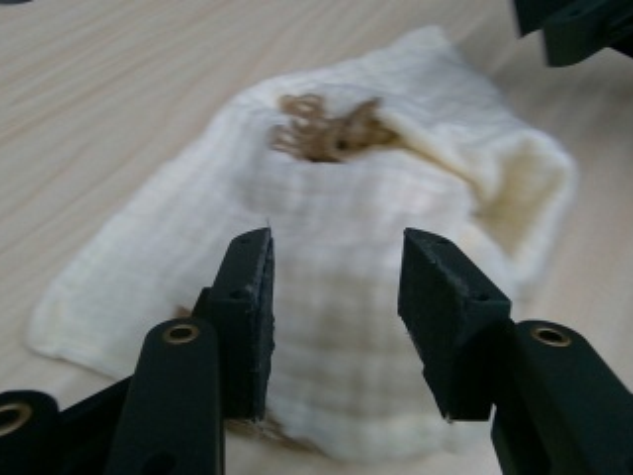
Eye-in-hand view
The camera sees the cloth at (357, 198) at a depth of 16.3 cm.
In terms of distance to the camera, between the spot at (580, 250) and the spot at (250, 339) the larger belongs to the spot at (580, 250).
The distance from the cloth at (357, 198) to the spot at (366, 289) is 4.0 cm.
Of the spot at (48, 101) and the spot at (321, 256), the more distant from the viewpoint is the spot at (48, 101).
